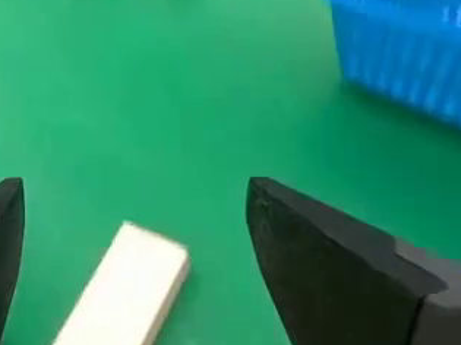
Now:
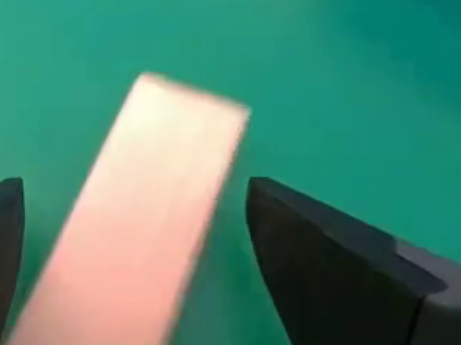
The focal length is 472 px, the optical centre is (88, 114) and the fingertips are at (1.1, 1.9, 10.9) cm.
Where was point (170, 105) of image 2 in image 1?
[140, 242]
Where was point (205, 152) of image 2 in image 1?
[160, 275]
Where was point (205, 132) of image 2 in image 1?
[160, 261]
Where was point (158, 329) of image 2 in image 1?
out of view
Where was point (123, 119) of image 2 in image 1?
[111, 249]
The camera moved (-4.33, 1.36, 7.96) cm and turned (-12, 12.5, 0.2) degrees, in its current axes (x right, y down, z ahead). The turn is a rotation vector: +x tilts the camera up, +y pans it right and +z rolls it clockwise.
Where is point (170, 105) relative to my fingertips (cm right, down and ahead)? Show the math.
In image 1: (140, 242)
Lens distortion: small
With the camera's turn undone = (140, 242) rotated by (12, -12.5, -0.2) degrees = (36, 140)
Shift in x = 36 − 170 = -134 px
Pixels from centre = 36 − 88 = -52 px
Depth = (focal length × move right − pixels from centre × move ahead) / shift = (472 × (-4.33) − (-52) × 7.96) / (-134) = (-2043.76 − (-413.92)) / (-134) = -1629.84 / (-134) = 12.2 cm
Right of the camera = (x − centre x) × depth / focal length = (170 − 88) × 12.2 / 472 = 2.1 cm
Down from the camera = (y − centre y) × depth / focal length = (105 − 114) × 12.2 / 472 = -0.2 cm
Offset = (right, down, depth) − fingertips = (2.1, -0.2, 12.2) − (1.1, 1.9, 10.9) = (1.0, -2.1, 1.3) cm
Between the fingers? no
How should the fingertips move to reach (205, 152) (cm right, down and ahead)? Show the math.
In image 1: (160, 275)
Lens distortion: small
With the camera's turn undone = (160, 275) rotated by (12, -12.5, -0.2) degrees = (55, 169)
Shift in x = 55 − 205 = -150 px
Pixels from centre = 55 − 88 = -33 px
Depth = (focal length × move right − pixels from centre × move ahead) / shift = (472 × (-4.33) − (-33) × 7.96) / (-150) = (-2043.76 − (-262.68)) / (-150) = -1781.08 / (-150) = 11.9 cm
Right of the camera = (x − centre x) × depth / focal length = (205 − 88) × 11.9 / 472 = 2.9 cm
Down from the camera = (y − centre y) × depth / focal length = (152 − 114) × 11.9 / 472 = 1.0 cm
Offset = (right, down, depth) − fingertips = (2.9, 1.0, 11.9) − (1.1, 1.9, 10.9) = (1.8, -0.9, 1.0) cm
Between the fingers? maybe
